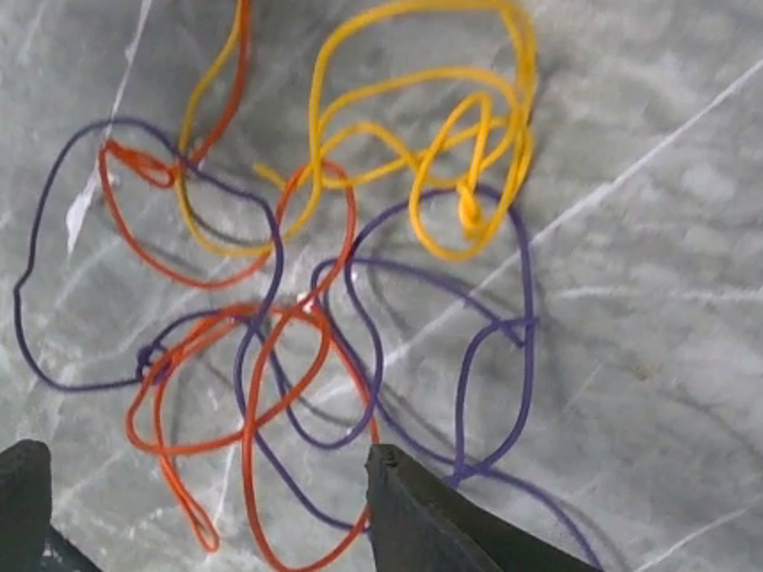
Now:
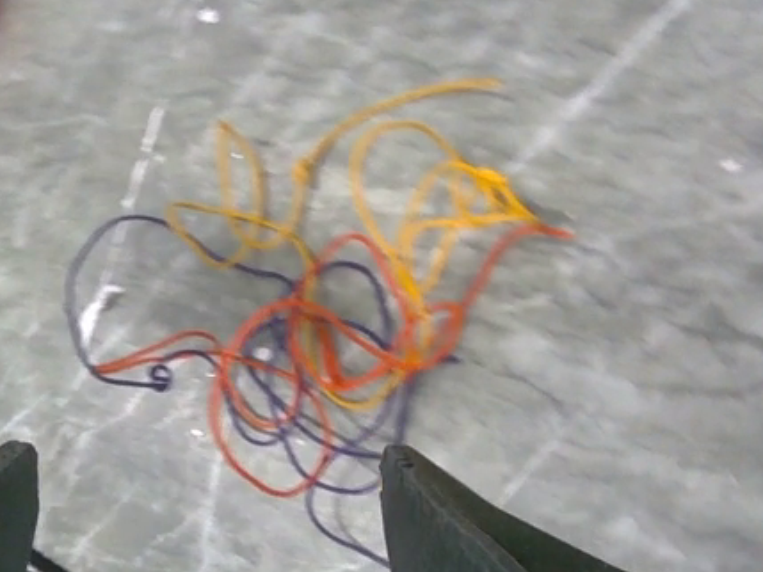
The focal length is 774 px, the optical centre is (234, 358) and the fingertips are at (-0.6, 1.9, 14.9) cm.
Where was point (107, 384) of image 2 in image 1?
[98, 309]
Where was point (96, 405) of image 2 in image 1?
[84, 333]
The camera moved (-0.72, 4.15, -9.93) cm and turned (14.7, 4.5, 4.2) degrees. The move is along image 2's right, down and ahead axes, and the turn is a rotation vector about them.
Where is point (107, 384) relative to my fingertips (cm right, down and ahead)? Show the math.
In image 1: (98, 309)
Lens distortion: small
Without the rotation = (98, 309) rotated by (-14.7, -4.5, -4.2) degrees = (35, 523)
Parallax in y = 523 - 384 = 139 px
Pixels from centre = 523 - 358 = 165 px
Depth = (focal length * move down - pixels from centre * move ahead) / parallax = (774 * 4.15 - 165 * (-9.93)) / 139 = (3212.1 - (-1638.45)) / 139 = 4850.55 / 139 = 34.9 cm
Right of the camera = (x - centre x) * depth / focal length = (107 - 234) * 34.9 / 774 = -5.7 cm
Down from the camera = (y - centre y) * depth / focal length = (384 - 358) * 34.9 / 774 = 1.2 cm
Offset = (right, down, depth) - fingertips = (-5.7, 1.2, 34.9) - (-0.6, 1.9, 14.9) = (-5.1, -0.7, 20.0) cm
Between the fingers? no
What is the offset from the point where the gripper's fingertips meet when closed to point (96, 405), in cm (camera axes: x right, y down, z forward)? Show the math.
In image 1: (84, 333)
Lens distortion: small
Without the rotation = (84, 333) rotated by (-14.7, -4.5, -4.2) degrees = (21, 550)
Parallax in y = 550 - 405 = 145 px
Pixels from centre = 550 - 358 = 192 px
Depth = (focal length * move down - pixels from centre * move ahead) / parallax = (774 * 4.15 - 192 * (-9.93)) / 145 = (3212.1 - (-1906.56)) / 145 = 5118.66 / 145 = 35.3 cm
Right of the camera = (x - centre x) * depth / focal length = (96 - 234) * 35.3 / 774 = -6.3 cm
Down from the camera = (y - centre y) * depth / focal length = (405 - 358) * 35.3 / 774 = 2.1 cm
Offset = (right, down, depth) - fingertips = (-6.3, 2.1, 35.3) - (-0.6, 1.9, 14.9) = (-5.7, 0.2, 20.4) cm
Between the fingers? no
